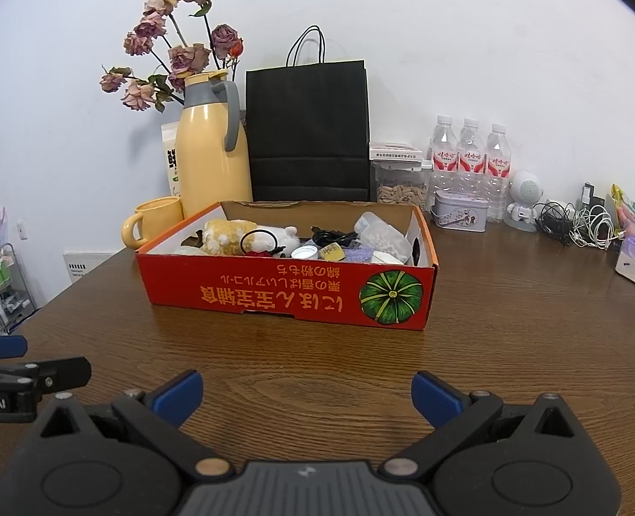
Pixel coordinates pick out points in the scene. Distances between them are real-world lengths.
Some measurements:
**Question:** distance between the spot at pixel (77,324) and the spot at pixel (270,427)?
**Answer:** The distance from the spot at pixel (77,324) to the spot at pixel (270,427) is 306 millimeters.

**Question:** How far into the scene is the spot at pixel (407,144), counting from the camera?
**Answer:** Measured from the camera, the spot at pixel (407,144) is 683 millimeters away.

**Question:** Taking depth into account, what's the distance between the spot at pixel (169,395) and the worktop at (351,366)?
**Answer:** The vector from the spot at pixel (169,395) to the worktop at (351,366) has a length of 192 millimeters.

